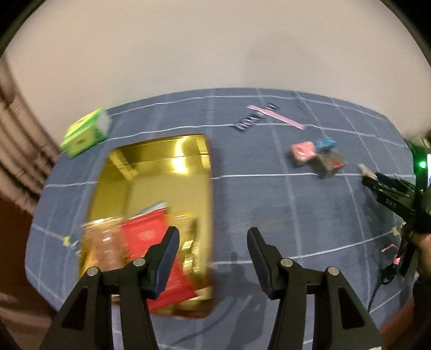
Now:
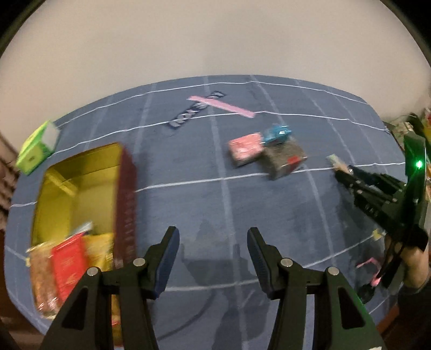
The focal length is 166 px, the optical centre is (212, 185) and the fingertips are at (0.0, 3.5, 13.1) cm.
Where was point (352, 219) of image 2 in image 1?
[375, 215]
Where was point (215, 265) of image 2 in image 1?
[282, 242]
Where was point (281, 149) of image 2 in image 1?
[328, 156]
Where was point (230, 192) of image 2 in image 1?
[292, 185]
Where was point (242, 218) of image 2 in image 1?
[301, 206]
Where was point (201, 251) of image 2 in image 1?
[271, 230]
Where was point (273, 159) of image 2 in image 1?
[323, 162]
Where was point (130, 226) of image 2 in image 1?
[215, 206]
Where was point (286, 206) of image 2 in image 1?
[331, 200]
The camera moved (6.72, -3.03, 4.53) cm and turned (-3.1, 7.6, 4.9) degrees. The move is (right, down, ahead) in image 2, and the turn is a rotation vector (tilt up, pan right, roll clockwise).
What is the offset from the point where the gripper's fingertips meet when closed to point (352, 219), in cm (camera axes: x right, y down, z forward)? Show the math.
Same point in image 1: (375, 215)
Lens distortion: too large to triangulate
Estimated depth ≈ 17.5 cm
Right of the camera ≈ 20.6 cm
Down from the camera ≈ 5.0 cm
From the fingertips = (right, down, depth) - fingertips = (20.6, 5.0, 17.5) - (0.0, 3.5, 13.1) = (20.6, 1.5, 4.4) cm
Between the fingers? no
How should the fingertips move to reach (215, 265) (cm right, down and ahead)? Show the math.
Same point in image 1: (282, 242)
Lens distortion: too large to triangulate
Estimated depth ≈ 16.3 cm
Right of the camera ≈ 0.3 cm
Down from the camera ≈ 8.5 cm
From the fingertips = (right, down, depth) - fingertips = (0.3, 8.5, 16.3) - (0.0, 3.5, 13.1) = (0.3, 5.0, 3.2) cm
Between the fingers? no
